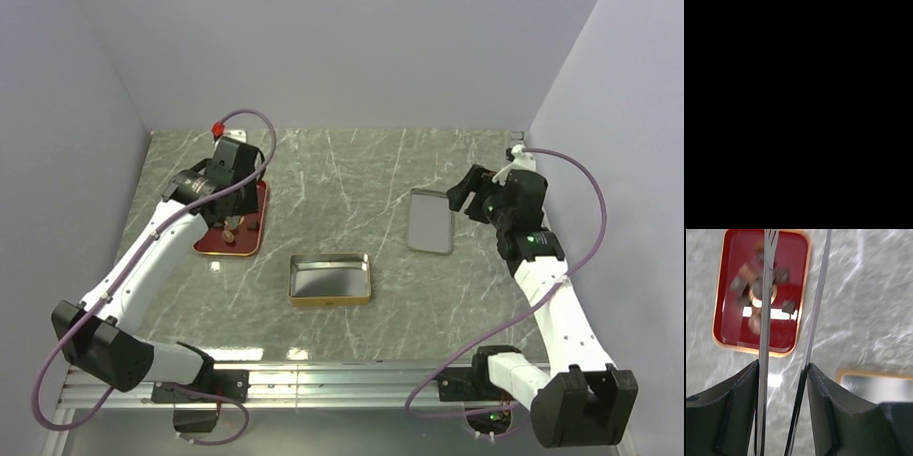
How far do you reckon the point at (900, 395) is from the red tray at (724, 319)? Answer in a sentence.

The vector from the point at (900, 395) to the red tray at (724, 319) has a length of 387 mm.

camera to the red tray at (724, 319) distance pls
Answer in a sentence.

The depth of the red tray at (724, 319) is 371 mm.

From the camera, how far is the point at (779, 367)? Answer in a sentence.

The photo places the point at (779, 367) at a depth of 380 mm.

